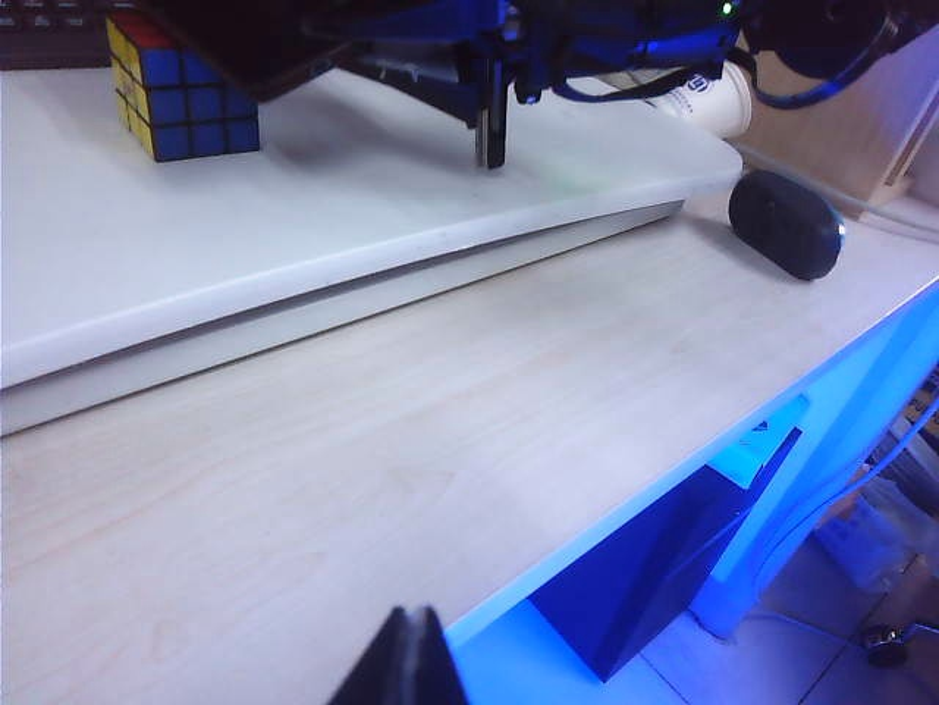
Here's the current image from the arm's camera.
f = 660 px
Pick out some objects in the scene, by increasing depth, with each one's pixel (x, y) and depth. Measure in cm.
1. white board: [109, 250], 28.9 cm
2. rubik's cube: [175, 105], 34.3 cm
3. black keyboard: [34, 34], 41.0 cm
4. black computer mouse: [790, 223], 48.6 cm
5. dark blue box: [615, 598], 90.6 cm
6. clear plastic bag: [867, 547], 128.9 cm

